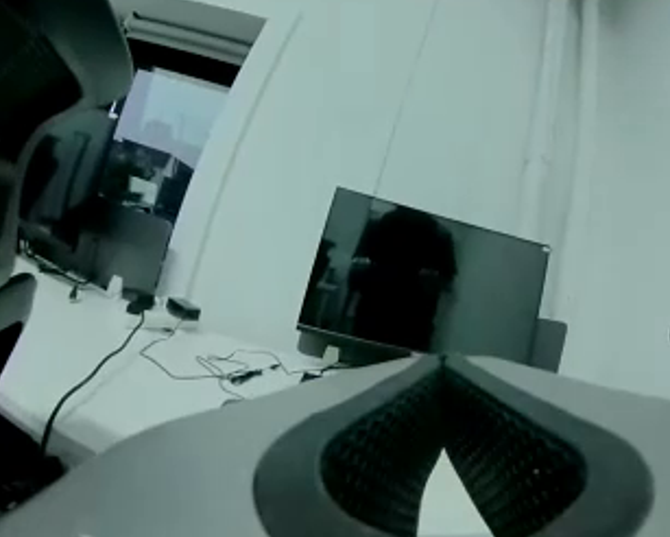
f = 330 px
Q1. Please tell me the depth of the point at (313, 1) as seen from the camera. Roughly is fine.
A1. About 103 centimeters

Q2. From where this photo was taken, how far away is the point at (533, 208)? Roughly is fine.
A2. About 92 centimeters

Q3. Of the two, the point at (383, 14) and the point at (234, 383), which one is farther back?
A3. The point at (383, 14)

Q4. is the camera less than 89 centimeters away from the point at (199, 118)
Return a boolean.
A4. False

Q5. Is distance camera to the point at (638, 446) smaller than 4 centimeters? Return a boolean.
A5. False

